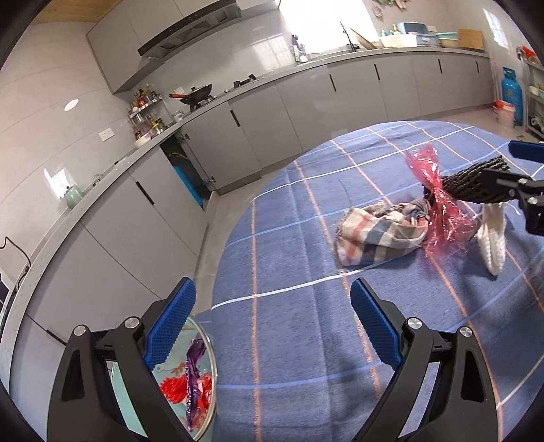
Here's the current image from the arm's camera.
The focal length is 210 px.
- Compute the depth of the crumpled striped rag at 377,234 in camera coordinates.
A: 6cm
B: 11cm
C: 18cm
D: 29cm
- C: 18cm
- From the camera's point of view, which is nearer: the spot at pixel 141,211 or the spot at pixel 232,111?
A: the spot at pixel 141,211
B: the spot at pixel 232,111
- A: the spot at pixel 141,211
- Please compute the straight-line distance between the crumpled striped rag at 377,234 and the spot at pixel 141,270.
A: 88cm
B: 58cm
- A: 88cm
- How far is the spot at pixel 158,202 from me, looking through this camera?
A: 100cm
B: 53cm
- A: 100cm
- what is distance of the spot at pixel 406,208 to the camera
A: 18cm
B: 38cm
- A: 18cm
